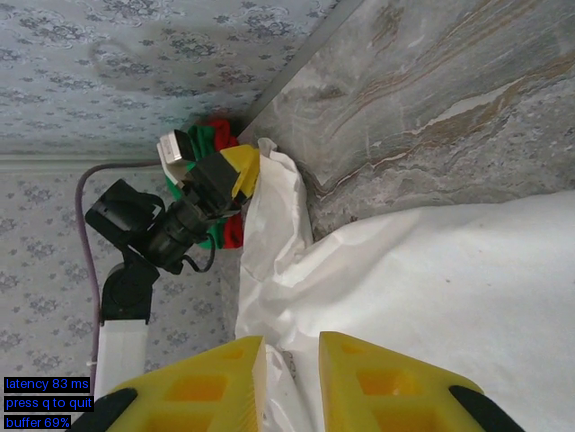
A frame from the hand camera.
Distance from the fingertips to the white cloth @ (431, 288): 14.9 centimeters.
